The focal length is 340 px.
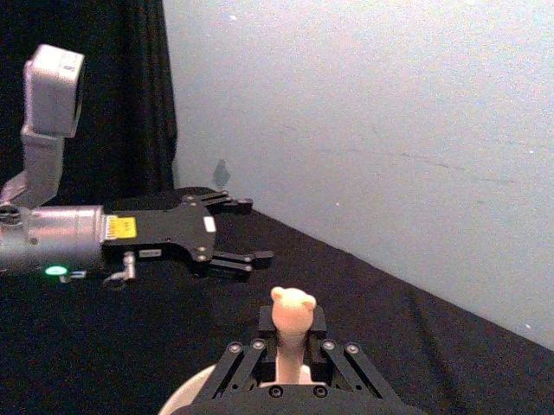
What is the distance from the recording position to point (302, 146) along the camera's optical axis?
595mm

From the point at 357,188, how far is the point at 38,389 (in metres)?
0.45

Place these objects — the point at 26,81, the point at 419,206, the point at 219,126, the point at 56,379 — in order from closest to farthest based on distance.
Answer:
the point at 26,81 < the point at 56,379 < the point at 419,206 < the point at 219,126

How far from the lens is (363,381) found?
12.0 cm

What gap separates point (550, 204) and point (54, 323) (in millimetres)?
551

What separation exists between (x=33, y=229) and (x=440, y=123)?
1.439ft

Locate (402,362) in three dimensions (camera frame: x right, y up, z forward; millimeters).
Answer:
(131, -161, 349)

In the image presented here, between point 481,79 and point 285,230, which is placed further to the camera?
point 285,230

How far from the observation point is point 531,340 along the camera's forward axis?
1.300 ft

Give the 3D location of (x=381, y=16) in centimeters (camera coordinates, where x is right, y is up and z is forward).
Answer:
(13.9, 25.0, 44.2)

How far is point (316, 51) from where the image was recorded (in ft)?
1.74

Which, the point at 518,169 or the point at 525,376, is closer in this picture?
the point at 525,376

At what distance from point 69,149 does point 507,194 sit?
2.849 ft

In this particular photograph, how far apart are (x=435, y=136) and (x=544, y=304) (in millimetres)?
228

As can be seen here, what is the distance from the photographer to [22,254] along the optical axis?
0.25 metres

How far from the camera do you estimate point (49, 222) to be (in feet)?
0.88

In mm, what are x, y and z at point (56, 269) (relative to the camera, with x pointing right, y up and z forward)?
(-176, -50, 272)

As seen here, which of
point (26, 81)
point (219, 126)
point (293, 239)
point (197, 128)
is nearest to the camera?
point (26, 81)

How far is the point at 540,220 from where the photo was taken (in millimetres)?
365

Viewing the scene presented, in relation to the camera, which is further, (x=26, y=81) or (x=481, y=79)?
(x=481, y=79)

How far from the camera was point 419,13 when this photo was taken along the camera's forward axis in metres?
0.41

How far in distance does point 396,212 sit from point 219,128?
445mm

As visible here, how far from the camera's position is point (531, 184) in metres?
0.36
